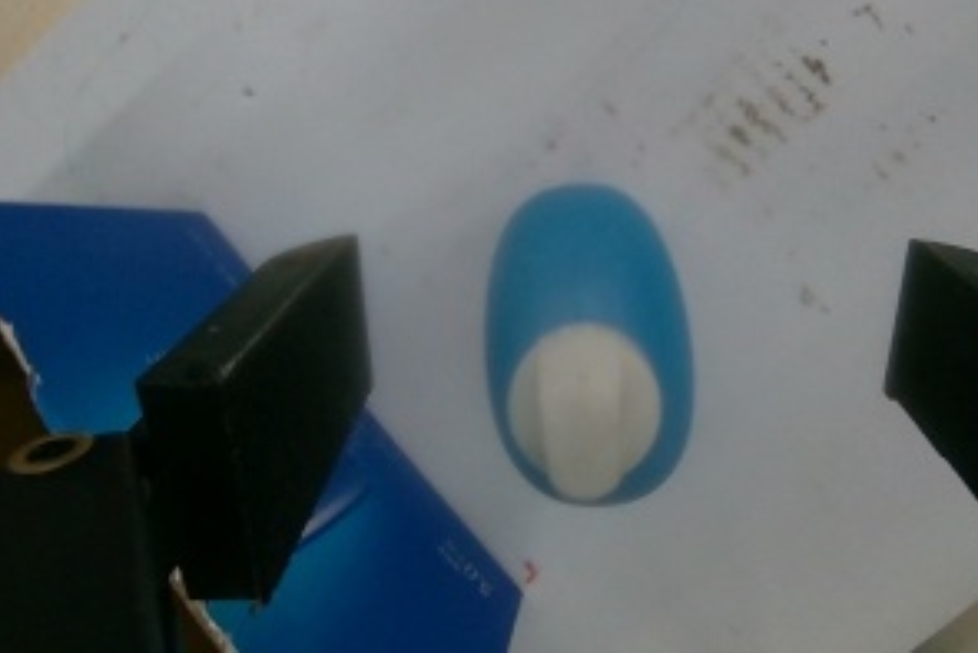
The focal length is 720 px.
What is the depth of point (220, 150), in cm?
35.0
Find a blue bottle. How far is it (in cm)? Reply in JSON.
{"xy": [588, 323], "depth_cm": 16.2}
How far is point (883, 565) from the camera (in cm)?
33.5
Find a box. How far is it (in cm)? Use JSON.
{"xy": [21, 299], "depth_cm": 21.0}
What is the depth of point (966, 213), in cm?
32.2
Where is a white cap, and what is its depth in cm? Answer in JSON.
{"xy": [585, 396], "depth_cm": 15.0}
